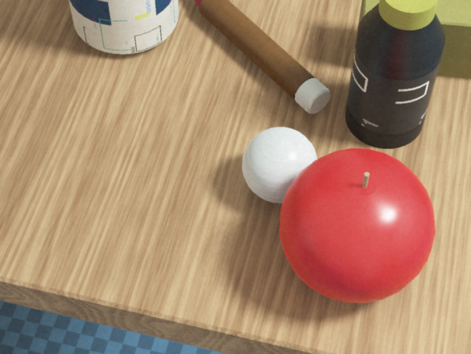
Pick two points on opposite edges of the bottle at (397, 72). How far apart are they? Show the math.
Physical span ≈ 4.6 cm
Edges: (352, 65), (435, 78)
Span in the image = sqrt((435 - 352)^2 + (78 - 65)^2) = 84 px
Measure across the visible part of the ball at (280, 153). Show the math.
Physical span ≈ 4.1 cm
Edges: (252, 190), (297, 132)
Span in the image = sqrt((297 - 252)^2 + (190 - 132)^2) = 73 px
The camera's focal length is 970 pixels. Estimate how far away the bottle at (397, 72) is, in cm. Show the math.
Depth = focal length * physical span / span in the image = 970 * 4.6 / 84 = 53.1 cm
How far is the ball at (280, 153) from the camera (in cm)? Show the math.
Depth = focal length * physical span / span in the image = 970 * 4.1 / 73 = 54.5 cm
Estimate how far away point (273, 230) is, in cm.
55.0
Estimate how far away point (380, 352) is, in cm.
50.9
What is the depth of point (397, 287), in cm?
49.0
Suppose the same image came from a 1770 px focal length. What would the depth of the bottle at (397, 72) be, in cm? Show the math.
Depth = focal length * physical span / span in the image = 1770 * 4.6 / 84 = 96.9 cm
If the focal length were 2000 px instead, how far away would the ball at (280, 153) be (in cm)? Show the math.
Depth = focal length * physical span / span in the image = 2000 * 4.1 / 73 = 112.3 cm
